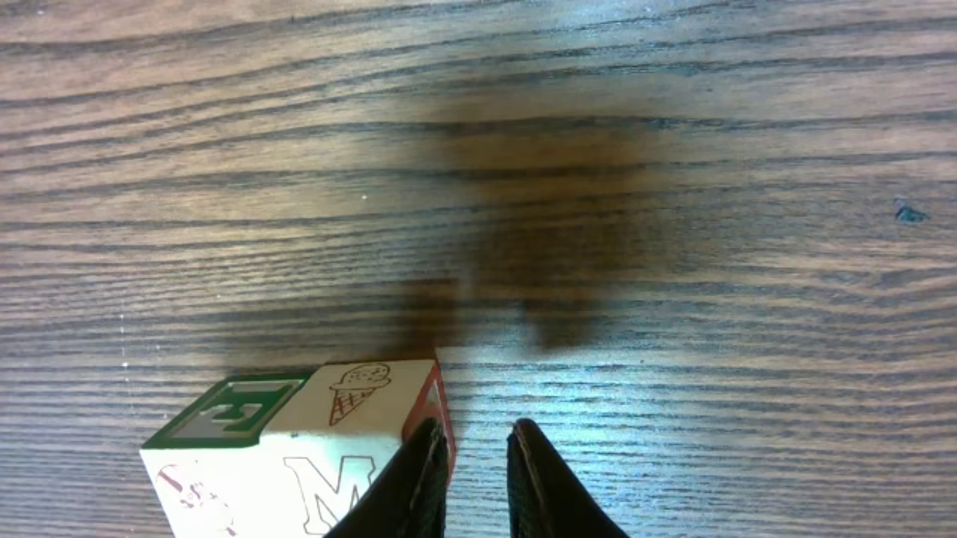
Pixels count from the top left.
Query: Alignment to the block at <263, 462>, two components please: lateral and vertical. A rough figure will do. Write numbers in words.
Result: Left by four centimetres, down by zero centimetres
